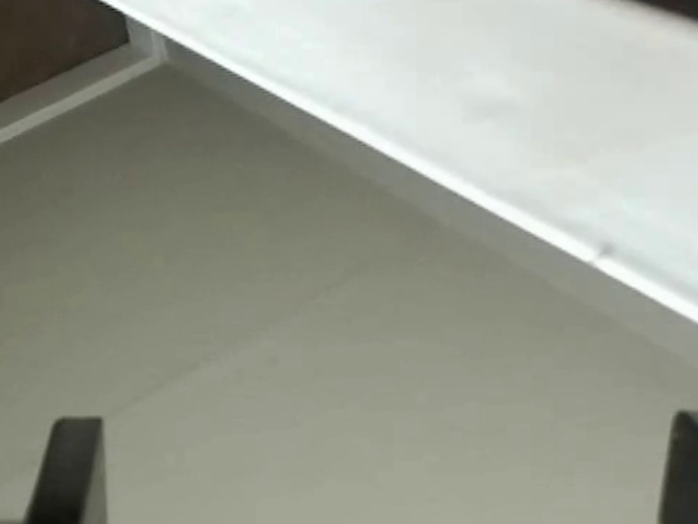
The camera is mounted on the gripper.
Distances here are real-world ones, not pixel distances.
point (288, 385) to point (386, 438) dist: 0.120 meters
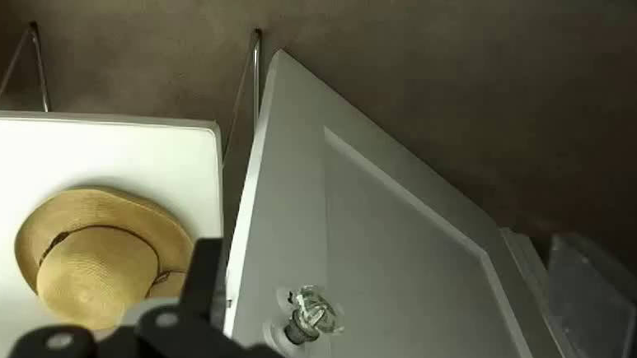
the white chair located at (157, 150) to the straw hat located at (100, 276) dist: 0.213 meters
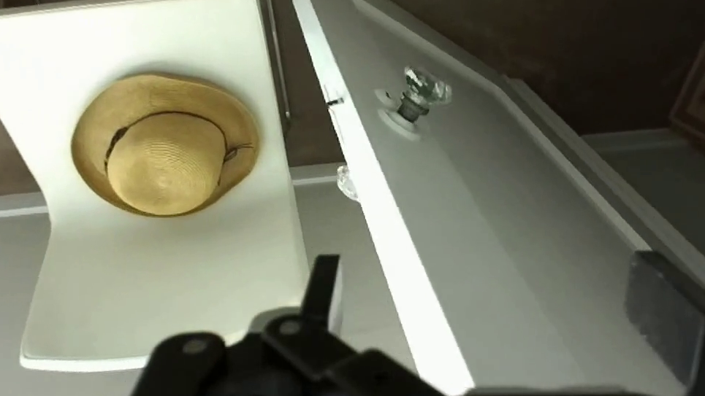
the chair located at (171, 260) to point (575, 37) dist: 1.233 meters
